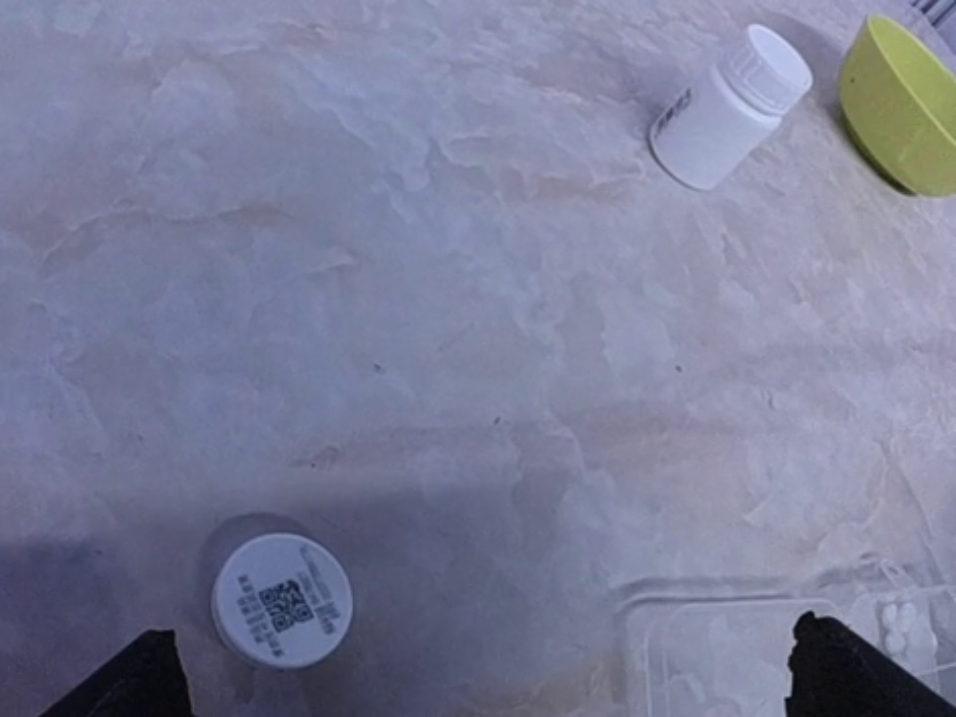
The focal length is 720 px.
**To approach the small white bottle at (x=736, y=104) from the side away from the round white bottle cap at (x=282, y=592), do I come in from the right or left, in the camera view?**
right

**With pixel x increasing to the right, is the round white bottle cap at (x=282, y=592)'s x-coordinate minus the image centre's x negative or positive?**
negative

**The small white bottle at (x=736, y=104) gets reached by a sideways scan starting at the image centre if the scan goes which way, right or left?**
right

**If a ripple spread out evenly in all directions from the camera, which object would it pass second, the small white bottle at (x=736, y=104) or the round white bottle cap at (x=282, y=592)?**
the small white bottle

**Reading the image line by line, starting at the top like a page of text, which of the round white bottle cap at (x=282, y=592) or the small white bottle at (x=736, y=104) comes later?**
the round white bottle cap

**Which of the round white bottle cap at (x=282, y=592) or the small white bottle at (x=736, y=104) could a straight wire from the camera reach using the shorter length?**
the round white bottle cap

